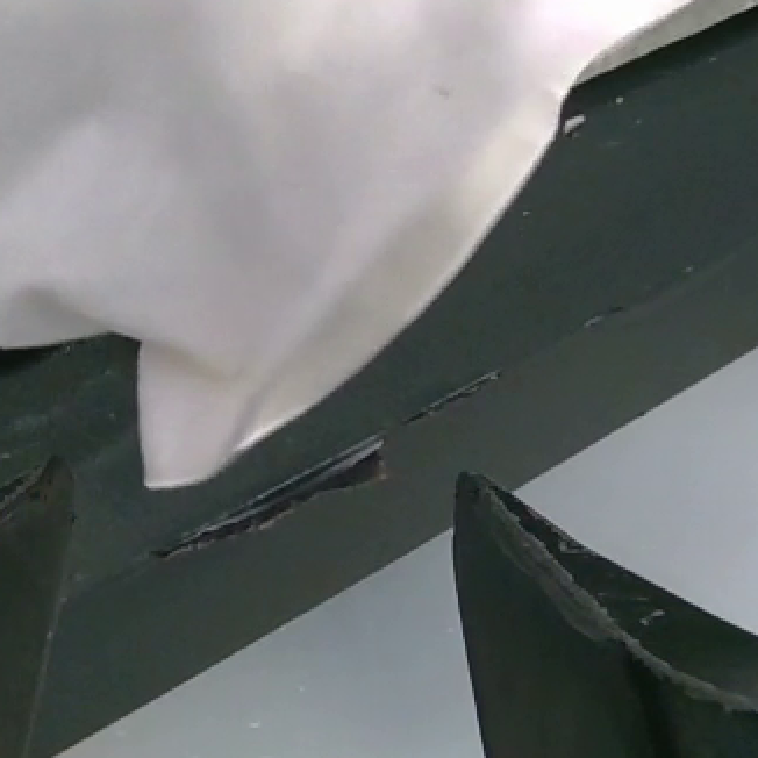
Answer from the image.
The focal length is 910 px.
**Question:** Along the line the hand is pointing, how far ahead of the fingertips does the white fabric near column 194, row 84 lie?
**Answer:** Roughly 0.057 m ahead of the tips.

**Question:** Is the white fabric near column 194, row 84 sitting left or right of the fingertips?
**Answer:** Left, judging by the image.

